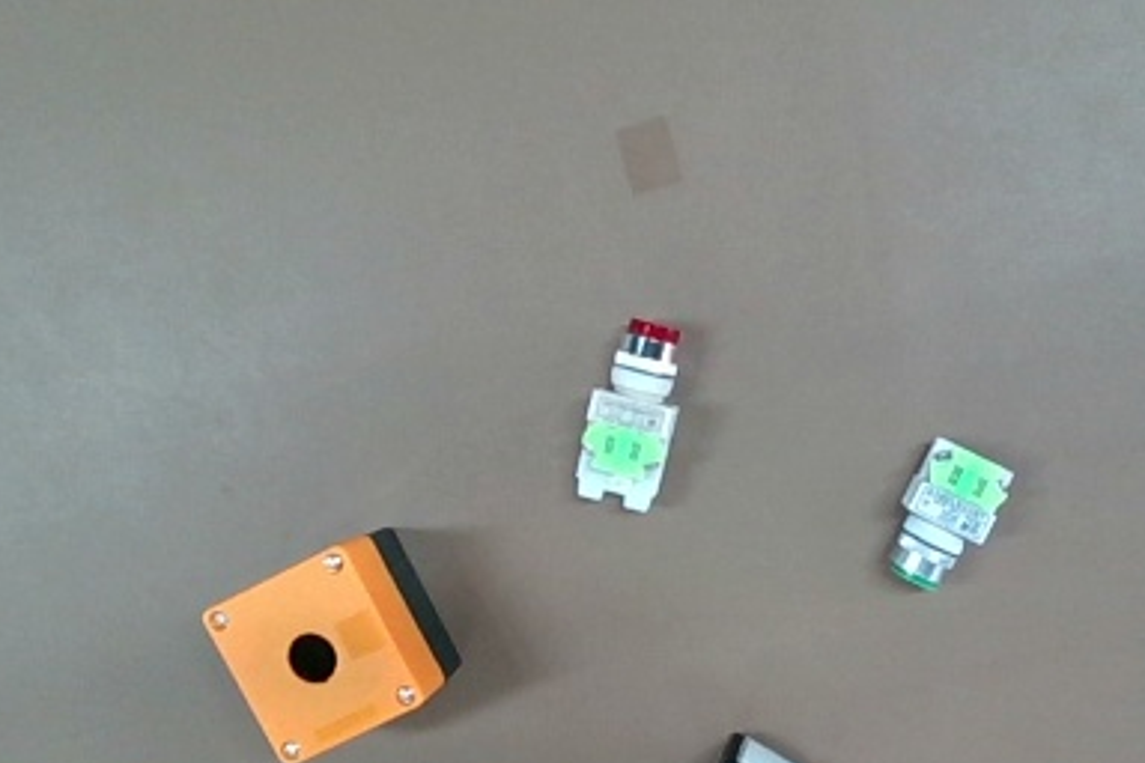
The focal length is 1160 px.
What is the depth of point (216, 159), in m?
0.524
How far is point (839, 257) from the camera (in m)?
0.520
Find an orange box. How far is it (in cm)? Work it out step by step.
Position in the image: (335, 648)
Edges: (242, 694), (431, 599)
Size in the image = √((431 - 242)² + (694 - 599)²) = 212 px
Real size ≈ 9.1 cm
Depth = focal length × real size / size in the image = 1160 × 9.1 / 212 = 49.8 cm
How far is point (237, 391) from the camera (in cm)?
54.0
